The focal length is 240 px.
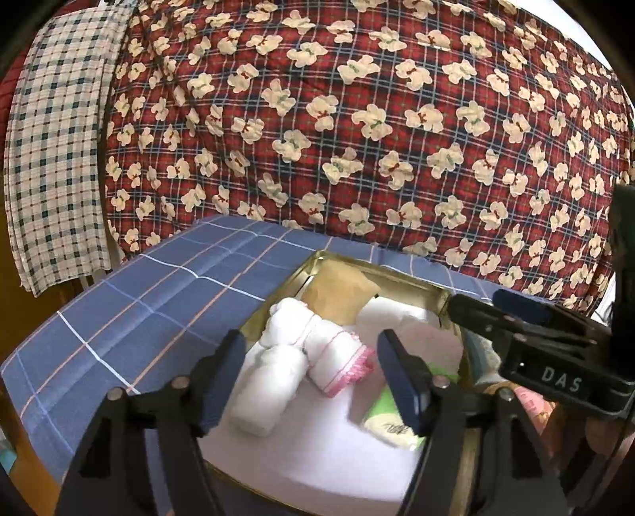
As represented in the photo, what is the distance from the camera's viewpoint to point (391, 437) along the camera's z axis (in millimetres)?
134

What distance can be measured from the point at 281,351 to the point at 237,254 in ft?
0.80

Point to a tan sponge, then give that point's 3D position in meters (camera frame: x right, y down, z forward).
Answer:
[337,296], at (0.025, 0.023, 0.221)

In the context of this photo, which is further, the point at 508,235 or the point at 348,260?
the point at 508,235

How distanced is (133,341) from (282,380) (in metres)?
0.17

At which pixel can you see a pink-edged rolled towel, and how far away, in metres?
[337,359], 0.176 metres

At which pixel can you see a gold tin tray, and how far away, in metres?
(263, 315), 0.209 metres

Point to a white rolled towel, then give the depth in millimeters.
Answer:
[274, 391], 158 millimeters

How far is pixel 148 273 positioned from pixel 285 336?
246 mm

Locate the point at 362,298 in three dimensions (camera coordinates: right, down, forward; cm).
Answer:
(5.2, 2.7, 23.9)

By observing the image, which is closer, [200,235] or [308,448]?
[308,448]

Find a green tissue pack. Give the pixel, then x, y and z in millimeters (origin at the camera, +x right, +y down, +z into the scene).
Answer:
(387, 423), at (54, 107, 141)

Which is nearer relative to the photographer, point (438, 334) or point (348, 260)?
point (438, 334)

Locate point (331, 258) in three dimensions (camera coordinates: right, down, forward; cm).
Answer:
(2.9, -1.8, 33.2)

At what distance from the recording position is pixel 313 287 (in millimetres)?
237

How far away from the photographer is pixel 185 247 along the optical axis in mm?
383

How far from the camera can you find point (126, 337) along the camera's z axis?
0.640 feet

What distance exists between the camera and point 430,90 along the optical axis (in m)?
0.32

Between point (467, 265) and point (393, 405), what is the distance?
0.47 metres

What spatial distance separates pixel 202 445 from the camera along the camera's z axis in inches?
5.05

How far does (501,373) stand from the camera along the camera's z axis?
76 mm

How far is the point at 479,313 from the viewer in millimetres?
114
